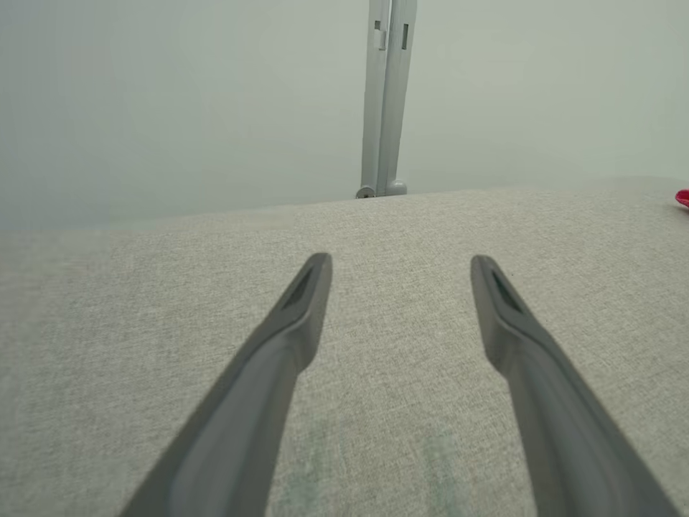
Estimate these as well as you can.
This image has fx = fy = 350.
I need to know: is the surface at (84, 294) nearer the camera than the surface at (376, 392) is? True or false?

False

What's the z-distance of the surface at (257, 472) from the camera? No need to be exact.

~0.06 m

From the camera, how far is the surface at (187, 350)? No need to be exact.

~0.18 m

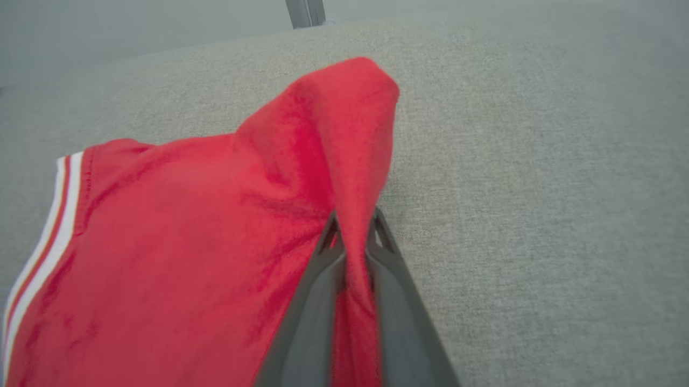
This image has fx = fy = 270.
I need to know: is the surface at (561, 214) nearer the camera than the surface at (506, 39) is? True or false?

True

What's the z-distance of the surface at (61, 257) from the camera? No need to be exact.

~0.14 m

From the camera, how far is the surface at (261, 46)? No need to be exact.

~0.28 m

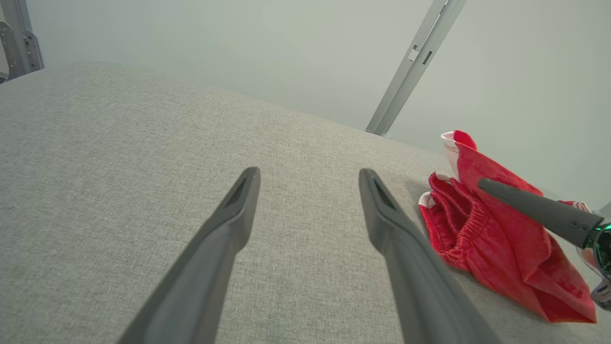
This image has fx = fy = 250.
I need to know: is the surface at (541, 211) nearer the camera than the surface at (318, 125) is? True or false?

True

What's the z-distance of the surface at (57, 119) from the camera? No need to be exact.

~0.23 m

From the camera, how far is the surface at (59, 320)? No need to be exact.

~0.13 m

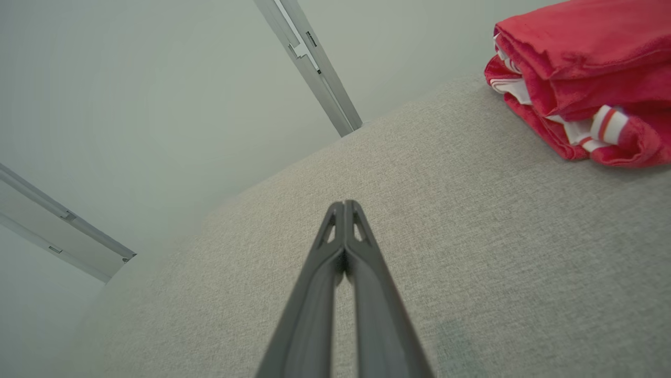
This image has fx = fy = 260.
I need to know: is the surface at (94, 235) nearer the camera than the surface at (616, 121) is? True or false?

False

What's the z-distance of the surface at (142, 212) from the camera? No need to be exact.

~0.89 m

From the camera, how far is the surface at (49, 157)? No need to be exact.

~0.75 m

